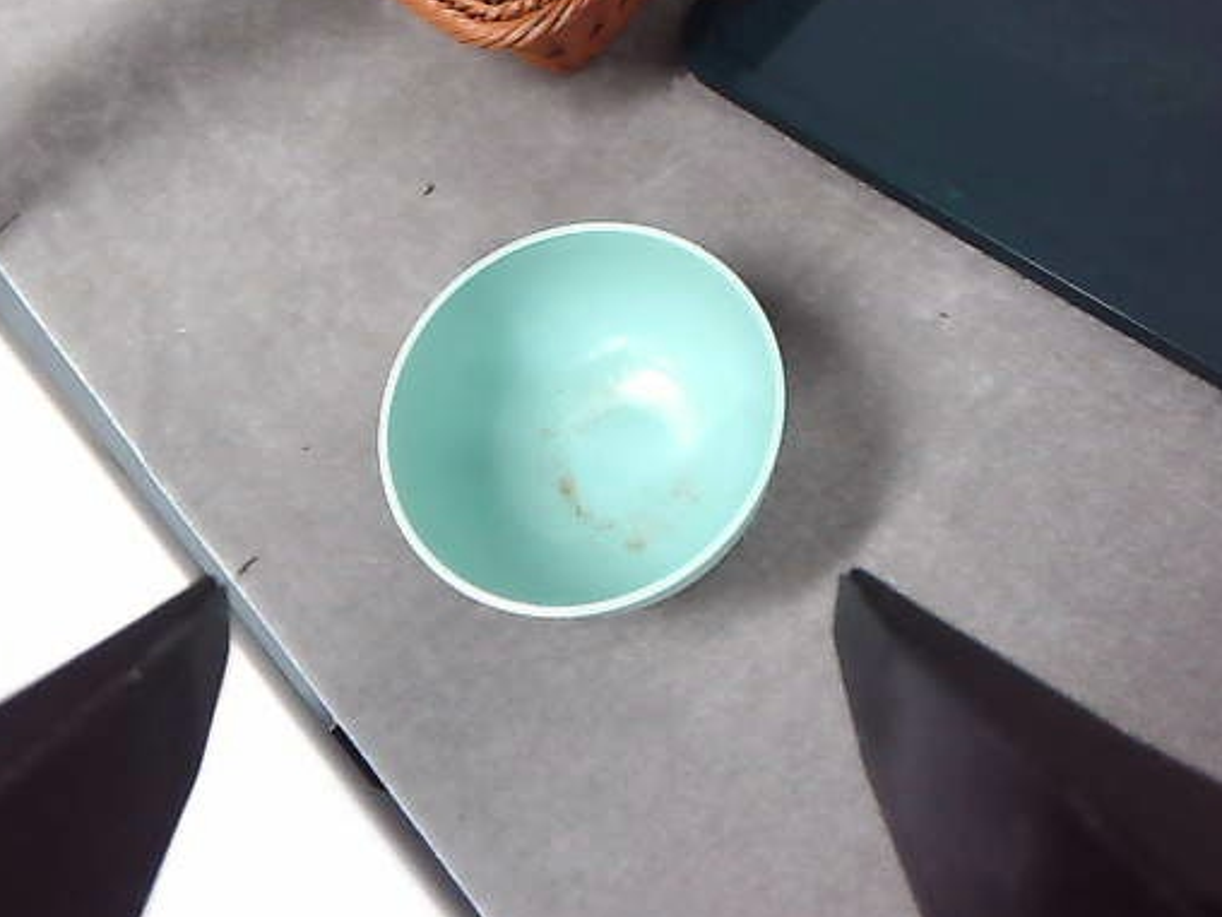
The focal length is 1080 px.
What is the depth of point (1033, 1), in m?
0.372
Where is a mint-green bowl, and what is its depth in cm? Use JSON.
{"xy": [585, 417], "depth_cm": 36.2}
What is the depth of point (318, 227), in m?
0.435
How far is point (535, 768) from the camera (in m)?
0.324
